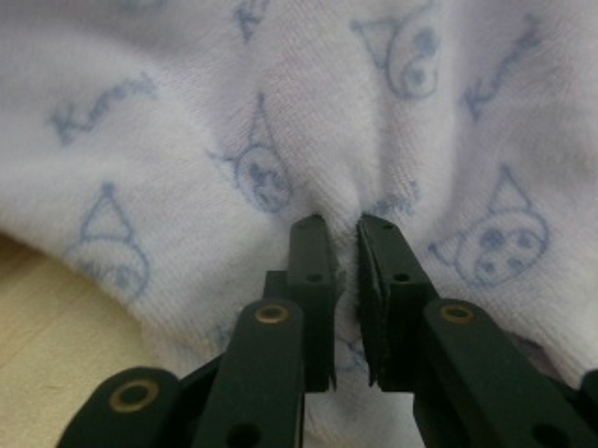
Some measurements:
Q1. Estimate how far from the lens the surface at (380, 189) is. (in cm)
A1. About 10.8 centimeters from the camera.

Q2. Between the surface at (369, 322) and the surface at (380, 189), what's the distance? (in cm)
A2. Around 3.8 centimeters.

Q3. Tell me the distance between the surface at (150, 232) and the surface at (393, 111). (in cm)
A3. ~6.7 centimeters

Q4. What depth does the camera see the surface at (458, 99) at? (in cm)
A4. It's roughly 11.4 centimeters from the lens.

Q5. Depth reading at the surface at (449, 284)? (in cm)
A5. Its depth is about 10.8 centimeters.

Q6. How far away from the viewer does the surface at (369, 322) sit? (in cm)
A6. 8.5 centimeters, roughly.

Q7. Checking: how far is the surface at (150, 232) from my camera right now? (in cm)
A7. Somewhere near 9.4 centimeters.

